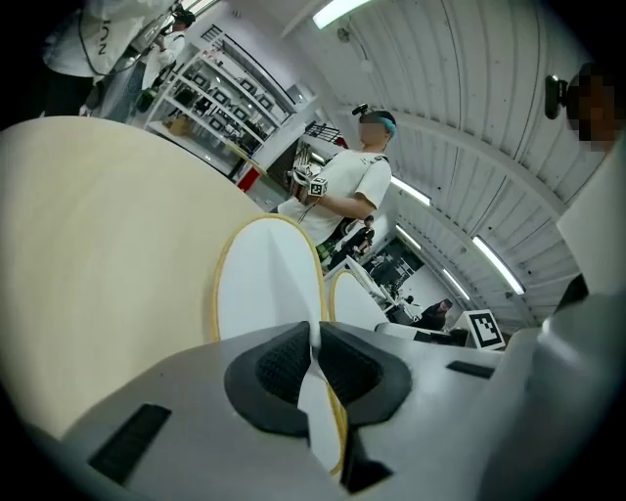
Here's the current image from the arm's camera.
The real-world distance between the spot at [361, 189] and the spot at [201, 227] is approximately sixty-seven centimetres.
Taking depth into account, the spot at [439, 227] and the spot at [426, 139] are two hundred forty-five centimetres apart.
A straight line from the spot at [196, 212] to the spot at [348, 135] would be four hundred twenty centimetres long.
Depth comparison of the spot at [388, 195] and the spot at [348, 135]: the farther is the spot at [388, 195].
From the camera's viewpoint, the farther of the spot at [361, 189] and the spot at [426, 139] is the spot at [426, 139].
